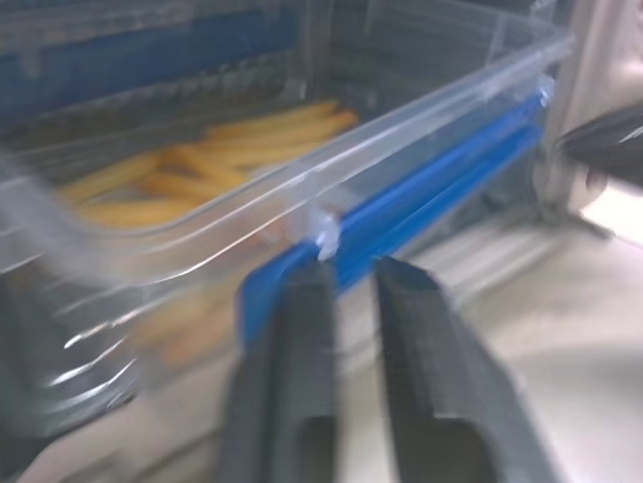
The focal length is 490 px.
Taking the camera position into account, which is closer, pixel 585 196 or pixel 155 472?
pixel 155 472

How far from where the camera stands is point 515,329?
0.218m

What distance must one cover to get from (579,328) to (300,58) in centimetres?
24.9

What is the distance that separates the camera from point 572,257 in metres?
0.264

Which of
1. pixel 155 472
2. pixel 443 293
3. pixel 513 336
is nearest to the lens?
pixel 443 293

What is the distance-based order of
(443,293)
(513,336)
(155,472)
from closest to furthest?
(443,293) < (155,472) < (513,336)

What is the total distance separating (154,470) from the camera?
0.154m

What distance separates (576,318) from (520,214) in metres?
0.075

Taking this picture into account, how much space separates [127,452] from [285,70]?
0.272 m

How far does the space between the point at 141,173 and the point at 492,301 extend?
213 millimetres

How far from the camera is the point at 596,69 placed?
22.6 centimetres

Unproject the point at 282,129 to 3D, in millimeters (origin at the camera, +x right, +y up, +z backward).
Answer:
(-26, 76, -331)

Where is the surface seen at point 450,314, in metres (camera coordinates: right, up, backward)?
(0.021, -0.012, -0.077)

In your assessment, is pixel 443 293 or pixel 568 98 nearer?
pixel 443 293

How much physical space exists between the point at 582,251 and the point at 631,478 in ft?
0.458

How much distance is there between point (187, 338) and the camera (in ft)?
0.468

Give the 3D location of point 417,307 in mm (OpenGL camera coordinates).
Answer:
(15, -11, -77)

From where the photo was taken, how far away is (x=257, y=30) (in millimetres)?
321

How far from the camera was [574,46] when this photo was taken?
0.225 meters

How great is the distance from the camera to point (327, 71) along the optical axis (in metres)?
0.350

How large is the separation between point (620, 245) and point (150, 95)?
0.289 meters

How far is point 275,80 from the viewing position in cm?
34.1
